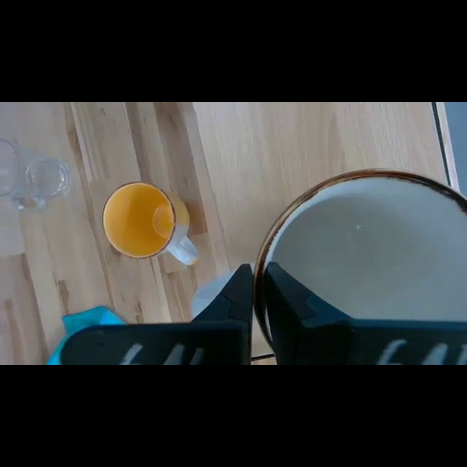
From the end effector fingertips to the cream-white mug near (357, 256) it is 6.0 cm.
